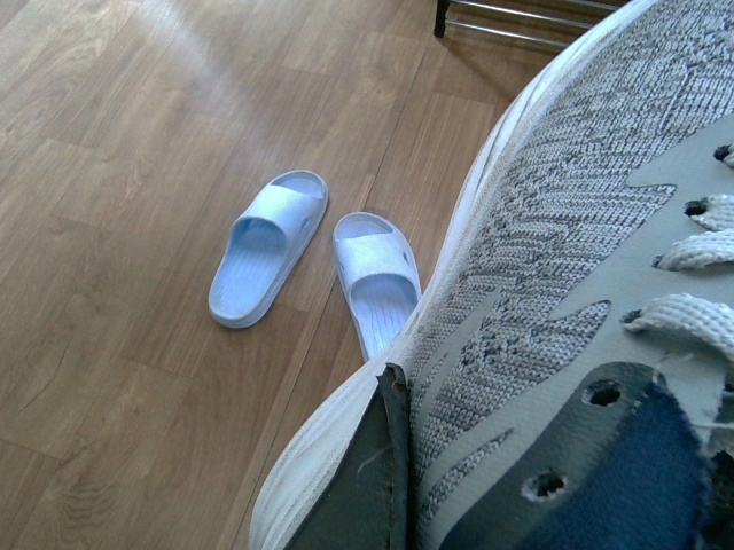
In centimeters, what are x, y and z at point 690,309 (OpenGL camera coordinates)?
(4.7, -0.4, -6.6)

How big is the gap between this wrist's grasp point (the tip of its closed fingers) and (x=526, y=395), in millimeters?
34

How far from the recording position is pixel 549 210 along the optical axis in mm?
99

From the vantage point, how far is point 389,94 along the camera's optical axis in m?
0.73

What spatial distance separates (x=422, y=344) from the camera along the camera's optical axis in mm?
102

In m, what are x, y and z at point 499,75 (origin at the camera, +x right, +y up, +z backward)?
(0.215, 0.331, -0.733)

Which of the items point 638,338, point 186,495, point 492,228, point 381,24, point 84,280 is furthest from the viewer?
point 381,24

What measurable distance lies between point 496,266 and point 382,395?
0.04m

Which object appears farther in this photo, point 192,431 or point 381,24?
point 381,24

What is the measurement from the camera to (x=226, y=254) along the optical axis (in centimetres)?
60.1

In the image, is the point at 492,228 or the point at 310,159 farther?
the point at 310,159

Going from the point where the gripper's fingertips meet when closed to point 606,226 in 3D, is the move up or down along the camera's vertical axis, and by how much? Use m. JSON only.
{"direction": "up", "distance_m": 0.032}

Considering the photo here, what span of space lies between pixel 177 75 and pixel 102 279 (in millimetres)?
392

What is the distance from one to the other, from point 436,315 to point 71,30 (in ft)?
3.50

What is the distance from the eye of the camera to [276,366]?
0.57 m

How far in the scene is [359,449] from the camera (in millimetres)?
71

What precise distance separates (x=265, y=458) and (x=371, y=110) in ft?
1.74

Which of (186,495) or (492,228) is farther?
(186,495)

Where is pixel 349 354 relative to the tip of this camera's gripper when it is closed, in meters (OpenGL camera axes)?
(-0.030, -0.071, -0.462)

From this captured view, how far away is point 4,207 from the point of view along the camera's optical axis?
27.68 inches

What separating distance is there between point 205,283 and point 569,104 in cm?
56.9

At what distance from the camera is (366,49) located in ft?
2.56

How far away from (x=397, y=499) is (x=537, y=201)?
73 mm

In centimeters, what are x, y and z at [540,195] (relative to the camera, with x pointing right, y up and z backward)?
(4.0, 1.9, -10.5)

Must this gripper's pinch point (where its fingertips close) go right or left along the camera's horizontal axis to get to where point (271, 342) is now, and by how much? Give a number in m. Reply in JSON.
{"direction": "left", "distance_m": 0.129}

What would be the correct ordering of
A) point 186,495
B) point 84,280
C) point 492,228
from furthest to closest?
point 84,280, point 186,495, point 492,228

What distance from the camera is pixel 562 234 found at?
0.09 metres
